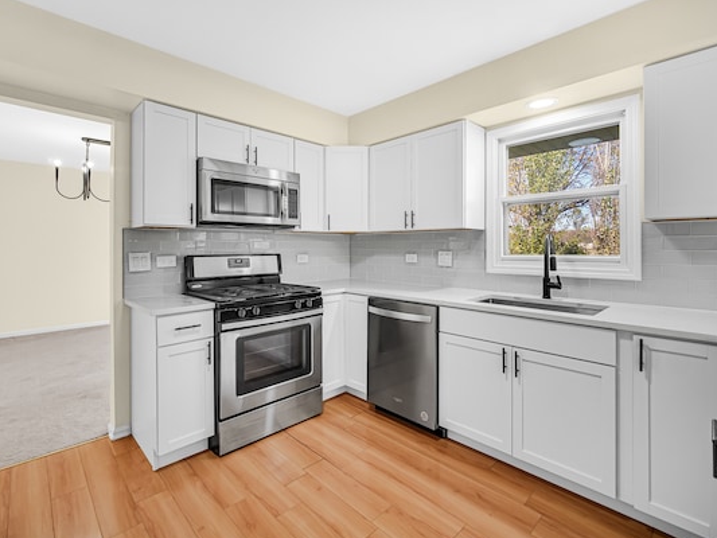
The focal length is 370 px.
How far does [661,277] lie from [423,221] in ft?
5.15

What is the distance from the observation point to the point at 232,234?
3125mm

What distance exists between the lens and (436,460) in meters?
2.30

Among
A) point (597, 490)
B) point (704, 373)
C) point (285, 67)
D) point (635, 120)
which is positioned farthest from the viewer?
point (285, 67)

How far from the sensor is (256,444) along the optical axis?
2522 millimetres

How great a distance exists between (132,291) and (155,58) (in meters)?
1.56

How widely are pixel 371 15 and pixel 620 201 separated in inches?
74.1

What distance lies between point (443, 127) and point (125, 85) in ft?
7.05

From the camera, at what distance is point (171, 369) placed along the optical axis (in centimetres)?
223

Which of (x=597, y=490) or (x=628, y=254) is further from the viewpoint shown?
(x=628, y=254)

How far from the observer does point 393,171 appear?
3.20 m

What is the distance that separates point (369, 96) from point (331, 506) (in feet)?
9.69

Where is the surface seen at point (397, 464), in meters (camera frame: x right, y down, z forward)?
(0.24, 1.19, 2.27)

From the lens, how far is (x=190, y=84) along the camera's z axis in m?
2.55

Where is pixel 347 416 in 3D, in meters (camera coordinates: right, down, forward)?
(-0.08, 1.14, 2.89)

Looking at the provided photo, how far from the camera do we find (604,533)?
5.65 feet

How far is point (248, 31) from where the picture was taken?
221 centimetres

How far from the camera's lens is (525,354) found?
208 centimetres

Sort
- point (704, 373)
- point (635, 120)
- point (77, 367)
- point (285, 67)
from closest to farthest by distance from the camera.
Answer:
point (704, 373) < point (635, 120) < point (285, 67) < point (77, 367)

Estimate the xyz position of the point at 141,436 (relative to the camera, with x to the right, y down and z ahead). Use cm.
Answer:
(-139, 107, 243)

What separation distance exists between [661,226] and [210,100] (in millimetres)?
3027

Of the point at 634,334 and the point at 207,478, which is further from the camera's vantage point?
the point at 207,478

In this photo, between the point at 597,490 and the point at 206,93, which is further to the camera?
the point at 206,93
